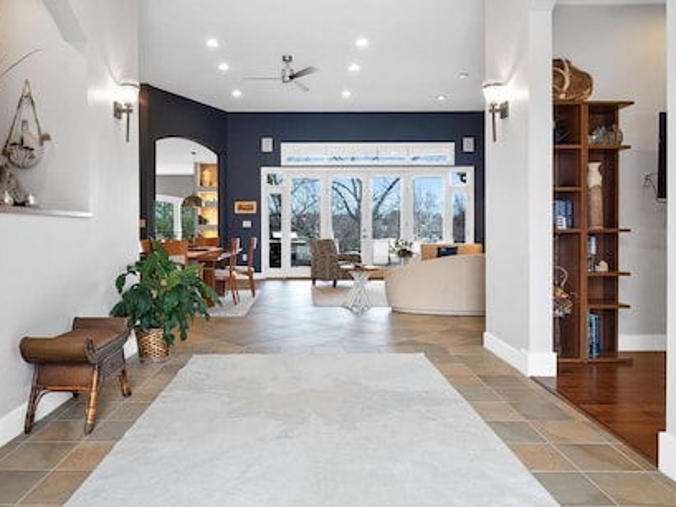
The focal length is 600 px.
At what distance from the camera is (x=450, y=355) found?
184 inches

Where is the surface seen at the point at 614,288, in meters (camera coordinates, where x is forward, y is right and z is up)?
(4.71, 2.15, -0.27)

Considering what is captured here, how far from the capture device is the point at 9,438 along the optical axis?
9.09 ft

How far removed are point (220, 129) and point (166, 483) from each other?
971cm

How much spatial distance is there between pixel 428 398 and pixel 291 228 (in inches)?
345

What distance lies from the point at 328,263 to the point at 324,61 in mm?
3409

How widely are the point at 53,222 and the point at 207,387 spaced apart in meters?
1.33

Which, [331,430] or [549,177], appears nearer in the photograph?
[331,430]

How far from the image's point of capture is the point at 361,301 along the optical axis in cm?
767

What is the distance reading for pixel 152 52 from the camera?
7.32 m

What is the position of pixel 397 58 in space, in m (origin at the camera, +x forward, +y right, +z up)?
(7.81, 0.78, 2.56)

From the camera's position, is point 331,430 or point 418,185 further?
point 418,185

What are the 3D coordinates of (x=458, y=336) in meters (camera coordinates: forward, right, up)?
(5.56, 1.11, -0.76)

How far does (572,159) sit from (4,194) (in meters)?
3.87

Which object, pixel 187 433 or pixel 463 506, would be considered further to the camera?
pixel 187 433

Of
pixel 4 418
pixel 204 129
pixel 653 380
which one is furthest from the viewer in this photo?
pixel 204 129

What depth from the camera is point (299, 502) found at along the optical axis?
2.11 metres

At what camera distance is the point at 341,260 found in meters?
10.1

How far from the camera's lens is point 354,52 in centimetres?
750

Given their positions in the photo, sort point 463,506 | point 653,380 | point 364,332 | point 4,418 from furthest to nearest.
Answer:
point 364,332 → point 653,380 → point 4,418 → point 463,506

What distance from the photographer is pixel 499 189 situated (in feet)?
15.4

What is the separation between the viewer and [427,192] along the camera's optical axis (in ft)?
39.4

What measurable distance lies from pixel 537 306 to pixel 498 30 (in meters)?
2.19
